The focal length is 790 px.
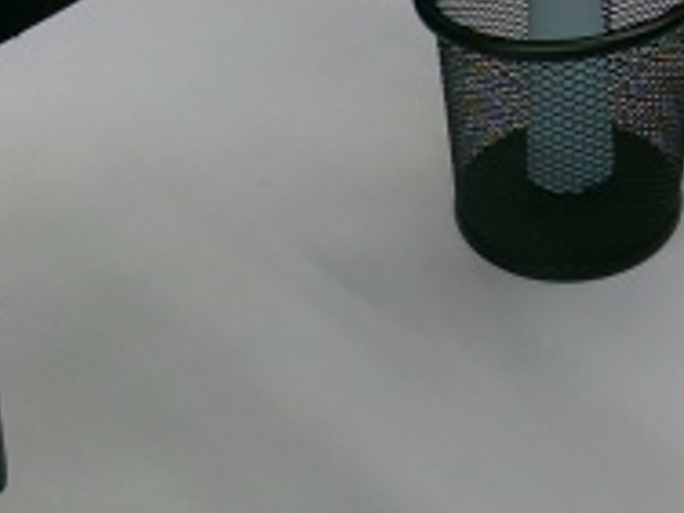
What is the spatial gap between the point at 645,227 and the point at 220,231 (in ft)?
0.550

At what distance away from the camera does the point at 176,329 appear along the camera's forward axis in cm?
30.4

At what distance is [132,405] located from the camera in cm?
28.2

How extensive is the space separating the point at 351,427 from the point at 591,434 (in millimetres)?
75

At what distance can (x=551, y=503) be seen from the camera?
22.7cm

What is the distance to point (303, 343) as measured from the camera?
0.286m

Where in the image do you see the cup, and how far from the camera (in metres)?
[573,125], 0.233 metres

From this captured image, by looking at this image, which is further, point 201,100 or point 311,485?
point 201,100

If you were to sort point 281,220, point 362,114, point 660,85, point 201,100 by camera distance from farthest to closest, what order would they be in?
point 201,100 → point 362,114 → point 281,220 → point 660,85

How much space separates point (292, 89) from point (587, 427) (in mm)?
231

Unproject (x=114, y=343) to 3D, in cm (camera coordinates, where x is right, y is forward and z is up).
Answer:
(-8.9, 30.5, -3.4)

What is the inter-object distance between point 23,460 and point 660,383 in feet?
0.709

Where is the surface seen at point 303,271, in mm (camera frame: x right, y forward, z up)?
(-15, 311, -6)

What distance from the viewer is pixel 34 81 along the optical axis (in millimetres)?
459

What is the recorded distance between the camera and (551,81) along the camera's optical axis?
0.723ft

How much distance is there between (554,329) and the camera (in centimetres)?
26.8

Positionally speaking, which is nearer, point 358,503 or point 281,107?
point 358,503

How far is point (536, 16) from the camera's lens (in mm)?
251
